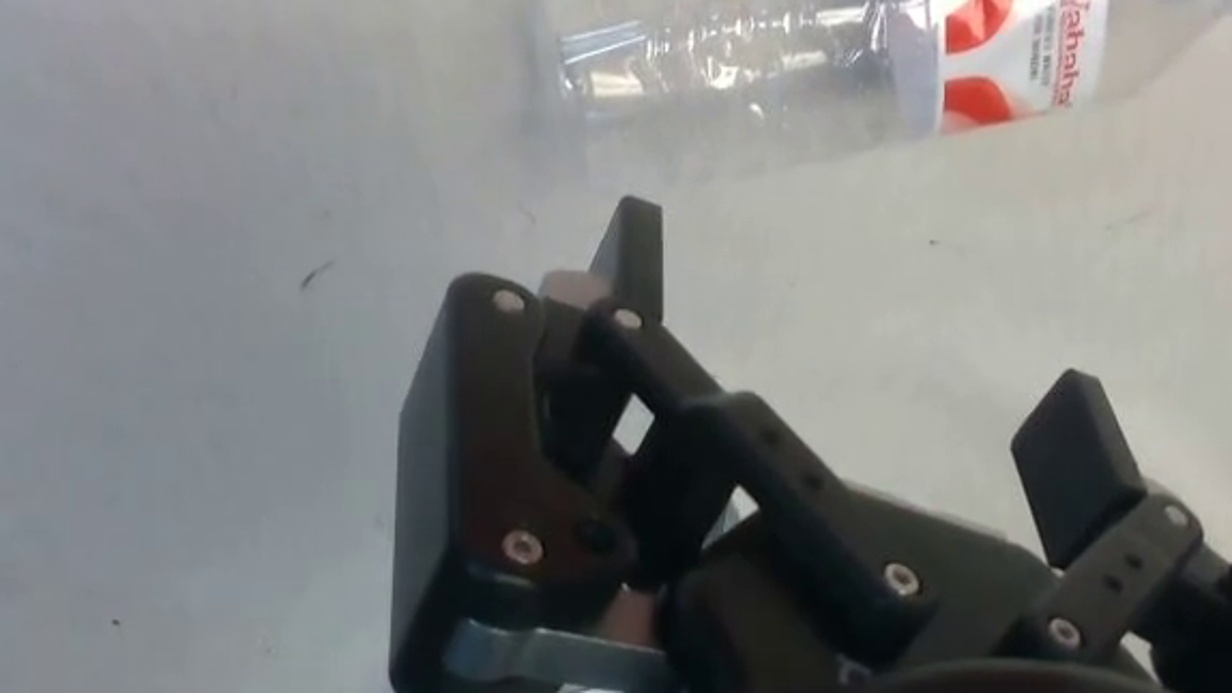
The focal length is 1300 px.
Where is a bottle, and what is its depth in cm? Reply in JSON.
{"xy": [683, 71], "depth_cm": 36.8}
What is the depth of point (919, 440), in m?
0.561
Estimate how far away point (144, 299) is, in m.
0.461
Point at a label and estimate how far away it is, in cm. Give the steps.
Position in the image: (1022, 28)
Opposite edges: (941, 48), (1104, 48)
Size in pixels = 1104 - 941 = 163 px
True size: about 4.8 cm
Distance = focal length * true size / size in pixels = 1300 * 4.8 / 163 = 38.3 cm
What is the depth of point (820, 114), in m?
0.444
